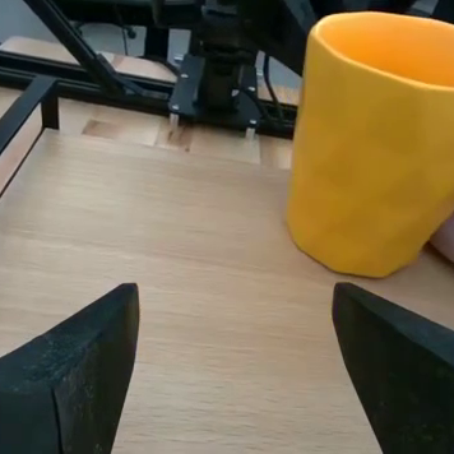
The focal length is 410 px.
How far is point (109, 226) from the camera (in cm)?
20.6
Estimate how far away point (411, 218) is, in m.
0.18
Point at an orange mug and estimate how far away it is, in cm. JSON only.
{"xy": [397, 135], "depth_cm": 15.0}
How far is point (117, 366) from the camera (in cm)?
8.6
